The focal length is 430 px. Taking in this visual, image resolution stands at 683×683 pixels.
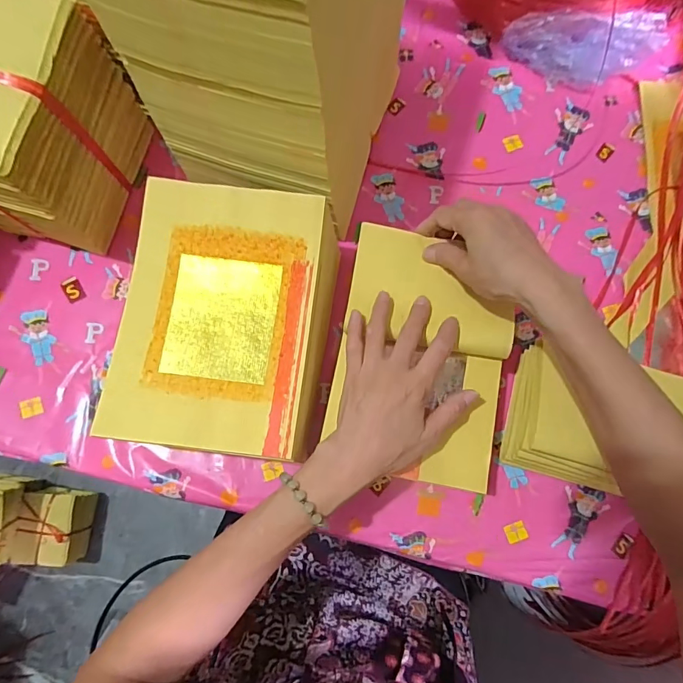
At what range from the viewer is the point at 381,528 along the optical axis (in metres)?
0.407

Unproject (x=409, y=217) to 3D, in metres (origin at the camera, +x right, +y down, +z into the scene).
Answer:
(0.077, -0.137, 0.497)

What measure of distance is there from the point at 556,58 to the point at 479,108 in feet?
0.334

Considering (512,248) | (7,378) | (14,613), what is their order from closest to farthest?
(512,248), (7,378), (14,613)

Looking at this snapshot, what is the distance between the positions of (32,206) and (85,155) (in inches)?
2.68

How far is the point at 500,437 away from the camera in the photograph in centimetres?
43.4

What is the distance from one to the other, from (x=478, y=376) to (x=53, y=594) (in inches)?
47.94

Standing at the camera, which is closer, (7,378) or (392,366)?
(392,366)

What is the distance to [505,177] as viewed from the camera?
20.24 inches

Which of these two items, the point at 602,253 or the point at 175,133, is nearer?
the point at 175,133

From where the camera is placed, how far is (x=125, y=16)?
31.3 cm

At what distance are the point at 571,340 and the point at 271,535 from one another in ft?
0.869

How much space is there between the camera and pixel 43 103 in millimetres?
362

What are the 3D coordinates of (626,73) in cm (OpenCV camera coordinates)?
(34.4, -31.9, 54.2)

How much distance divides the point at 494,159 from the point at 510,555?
43.7 centimetres

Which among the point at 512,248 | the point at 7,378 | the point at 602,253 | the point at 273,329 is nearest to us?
the point at 512,248

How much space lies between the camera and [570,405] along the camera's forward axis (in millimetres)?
357

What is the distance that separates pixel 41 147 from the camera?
0.364 m

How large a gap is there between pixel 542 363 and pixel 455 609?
357 millimetres

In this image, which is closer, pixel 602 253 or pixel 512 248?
pixel 512 248

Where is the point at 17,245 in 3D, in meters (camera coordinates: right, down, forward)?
(-0.340, -0.098, 0.475)

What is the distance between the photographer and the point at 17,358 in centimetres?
44.3

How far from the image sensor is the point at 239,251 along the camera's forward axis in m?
0.393
